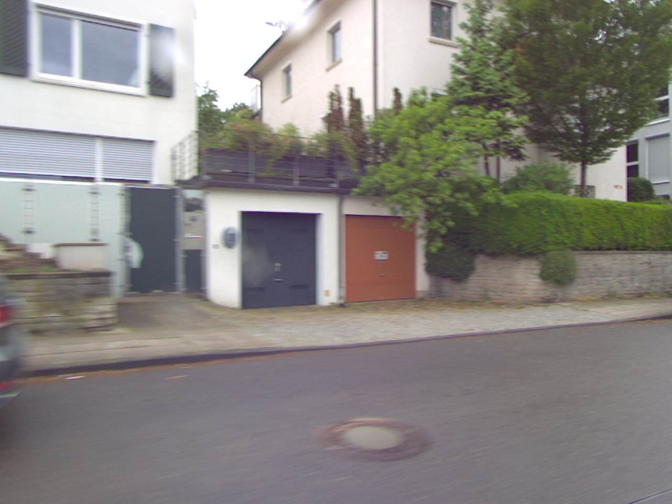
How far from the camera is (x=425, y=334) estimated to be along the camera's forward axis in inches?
306

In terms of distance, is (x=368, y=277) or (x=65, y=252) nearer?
(x=65, y=252)

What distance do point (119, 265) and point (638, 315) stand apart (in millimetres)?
10337

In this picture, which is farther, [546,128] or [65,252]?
[546,128]

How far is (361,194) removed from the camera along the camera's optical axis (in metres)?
13.2

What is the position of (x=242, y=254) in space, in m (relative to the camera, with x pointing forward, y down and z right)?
(11.84, 0.05, -2.17)

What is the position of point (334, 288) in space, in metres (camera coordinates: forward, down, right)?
(12.81, 0.88, -0.03)

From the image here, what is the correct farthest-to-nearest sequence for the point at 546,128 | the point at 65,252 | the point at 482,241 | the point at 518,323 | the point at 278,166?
the point at 546,128 → the point at 482,241 → the point at 278,166 → the point at 518,323 → the point at 65,252

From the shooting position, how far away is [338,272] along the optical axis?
1285 cm

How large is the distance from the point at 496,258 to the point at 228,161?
22.7 ft

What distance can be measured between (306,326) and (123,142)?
7893 millimetres

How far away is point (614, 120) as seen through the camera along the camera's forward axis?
14041 millimetres

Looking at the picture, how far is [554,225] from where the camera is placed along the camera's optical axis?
12.1 metres

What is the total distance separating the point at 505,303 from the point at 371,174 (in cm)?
404

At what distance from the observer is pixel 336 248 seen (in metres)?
12.7

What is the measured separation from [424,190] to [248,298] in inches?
189

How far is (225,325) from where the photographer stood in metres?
7.72

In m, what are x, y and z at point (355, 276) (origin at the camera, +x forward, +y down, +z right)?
(13.30, 0.61, 0.50)

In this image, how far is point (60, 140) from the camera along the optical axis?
39.5 ft

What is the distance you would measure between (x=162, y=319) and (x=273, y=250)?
4627 millimetres

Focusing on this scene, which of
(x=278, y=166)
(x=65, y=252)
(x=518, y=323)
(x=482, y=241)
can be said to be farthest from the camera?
(x=482, y=241)

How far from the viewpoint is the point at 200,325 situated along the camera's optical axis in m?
7.57

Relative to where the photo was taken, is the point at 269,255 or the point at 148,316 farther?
the point at 269,255
